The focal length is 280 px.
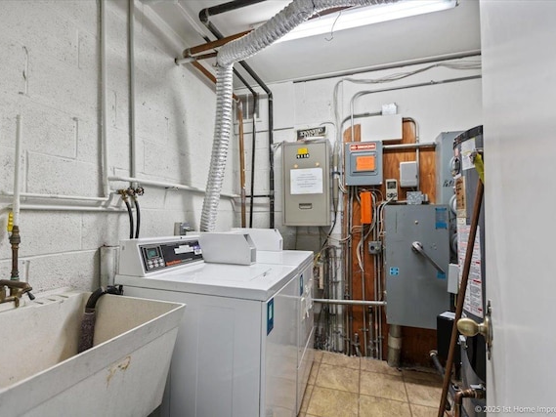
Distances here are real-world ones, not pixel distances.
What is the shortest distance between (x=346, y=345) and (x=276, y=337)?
70.1 inches

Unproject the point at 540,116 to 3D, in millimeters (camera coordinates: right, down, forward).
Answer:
(421, -148, 475)

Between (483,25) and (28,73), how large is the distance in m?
1.70

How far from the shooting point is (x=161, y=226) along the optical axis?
194 cm

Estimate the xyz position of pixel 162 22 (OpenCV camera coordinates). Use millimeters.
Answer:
(-831, -1335, 2014)

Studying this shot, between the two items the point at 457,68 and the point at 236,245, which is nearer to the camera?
the point at 236,245

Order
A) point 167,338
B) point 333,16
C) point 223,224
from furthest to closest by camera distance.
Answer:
point 223,224
point 333,16
point 167,338

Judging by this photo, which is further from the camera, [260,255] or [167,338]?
[260,255]

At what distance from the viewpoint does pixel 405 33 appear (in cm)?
229

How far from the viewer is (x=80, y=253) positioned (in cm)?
137

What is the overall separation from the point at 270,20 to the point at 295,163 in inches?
50.4

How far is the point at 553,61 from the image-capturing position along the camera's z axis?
43 cm

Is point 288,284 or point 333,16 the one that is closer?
point 288,284

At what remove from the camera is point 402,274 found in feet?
7.82

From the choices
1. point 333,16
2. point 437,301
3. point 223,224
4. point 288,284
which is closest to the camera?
point 288,284

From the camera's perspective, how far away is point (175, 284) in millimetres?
1246

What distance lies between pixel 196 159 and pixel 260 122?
980 mm

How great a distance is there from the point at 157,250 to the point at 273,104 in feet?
7.08

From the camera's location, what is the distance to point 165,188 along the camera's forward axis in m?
2.00

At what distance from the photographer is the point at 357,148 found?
8.87 feet

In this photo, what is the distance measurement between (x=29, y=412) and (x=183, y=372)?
2.26 feet

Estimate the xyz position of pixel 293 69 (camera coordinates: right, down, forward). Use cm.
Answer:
(15, -136, 279)

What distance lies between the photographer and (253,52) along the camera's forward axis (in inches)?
73.3
